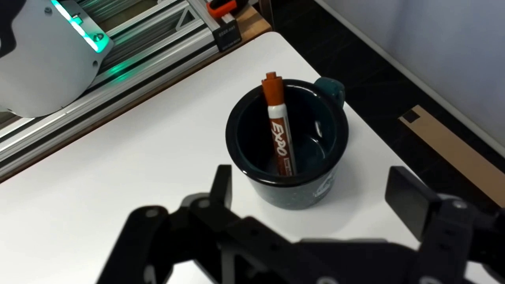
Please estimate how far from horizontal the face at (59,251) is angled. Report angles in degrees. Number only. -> 0
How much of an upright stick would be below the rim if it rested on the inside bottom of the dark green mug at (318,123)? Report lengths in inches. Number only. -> 3.1
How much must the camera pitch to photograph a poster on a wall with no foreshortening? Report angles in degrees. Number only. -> 61
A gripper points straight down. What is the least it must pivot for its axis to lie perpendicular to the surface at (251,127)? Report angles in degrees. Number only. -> 79
